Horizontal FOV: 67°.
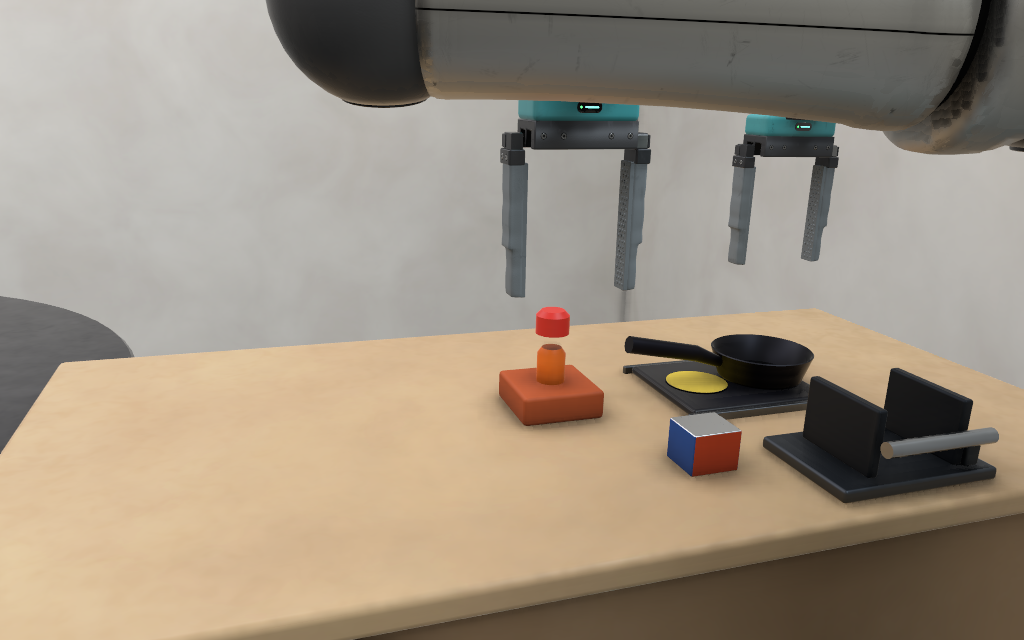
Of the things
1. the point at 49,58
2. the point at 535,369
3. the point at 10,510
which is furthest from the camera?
the point at 49,58

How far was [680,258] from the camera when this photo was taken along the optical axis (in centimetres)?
293.9

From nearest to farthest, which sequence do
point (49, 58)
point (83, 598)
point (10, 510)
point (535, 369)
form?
point (83, 598), point (10, 510), point (535, 369), point (49, 58)

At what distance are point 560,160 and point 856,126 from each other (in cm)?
288.1

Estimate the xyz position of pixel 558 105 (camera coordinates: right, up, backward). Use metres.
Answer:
(0.032, 0.149, -0.539)

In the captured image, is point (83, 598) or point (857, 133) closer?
point (83, 598)

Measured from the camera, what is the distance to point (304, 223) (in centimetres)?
288.4

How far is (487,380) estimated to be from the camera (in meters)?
1.023

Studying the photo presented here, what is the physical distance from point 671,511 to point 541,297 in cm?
257.6

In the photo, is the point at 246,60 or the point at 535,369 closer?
the point at 535,369

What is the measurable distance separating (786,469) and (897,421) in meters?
0.155

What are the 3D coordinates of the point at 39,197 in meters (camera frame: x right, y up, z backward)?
(-1.581, 0.410, -2.591)

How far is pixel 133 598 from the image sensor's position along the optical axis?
57.2 cm

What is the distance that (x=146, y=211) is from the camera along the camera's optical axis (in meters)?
2.705

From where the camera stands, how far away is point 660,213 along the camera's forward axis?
3062mm

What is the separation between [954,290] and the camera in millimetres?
1789

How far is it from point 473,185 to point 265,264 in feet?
2.780

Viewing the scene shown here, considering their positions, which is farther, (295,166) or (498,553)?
(295,166)

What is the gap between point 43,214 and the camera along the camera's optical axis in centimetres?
260.8

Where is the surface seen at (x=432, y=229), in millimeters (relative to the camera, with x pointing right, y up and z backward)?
(-313, 356, -3044)

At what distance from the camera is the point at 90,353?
47.35 inches

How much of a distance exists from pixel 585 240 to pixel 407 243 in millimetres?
757

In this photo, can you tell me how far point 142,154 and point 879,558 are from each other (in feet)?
8.599
